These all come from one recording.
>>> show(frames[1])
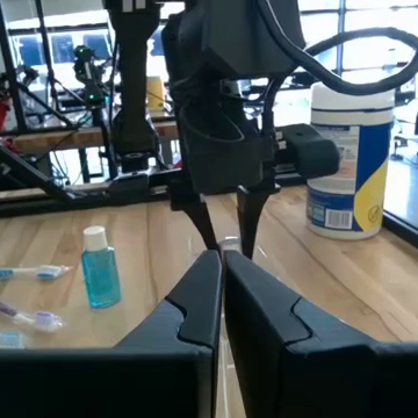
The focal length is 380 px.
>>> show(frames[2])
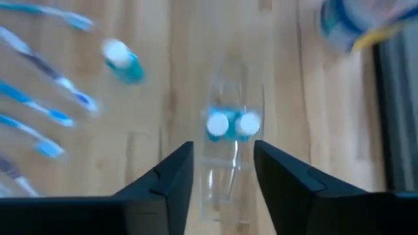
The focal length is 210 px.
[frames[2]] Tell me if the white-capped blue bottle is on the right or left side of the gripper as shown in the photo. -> left
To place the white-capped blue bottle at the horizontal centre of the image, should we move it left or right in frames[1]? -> right
